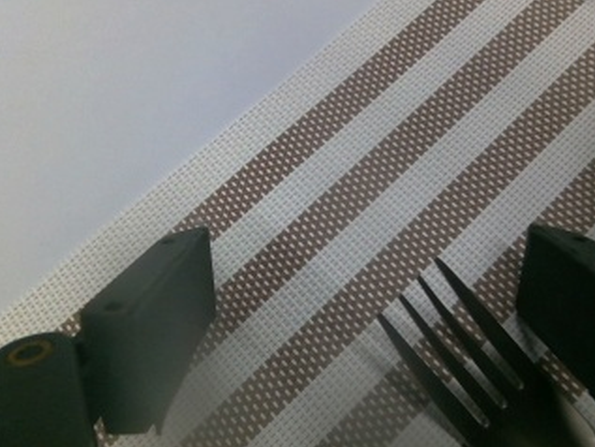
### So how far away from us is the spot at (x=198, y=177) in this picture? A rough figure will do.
5 in.

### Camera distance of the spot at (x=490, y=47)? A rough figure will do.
5 in.

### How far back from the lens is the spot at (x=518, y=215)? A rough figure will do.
4 in.

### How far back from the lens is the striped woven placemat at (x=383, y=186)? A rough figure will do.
4 in.

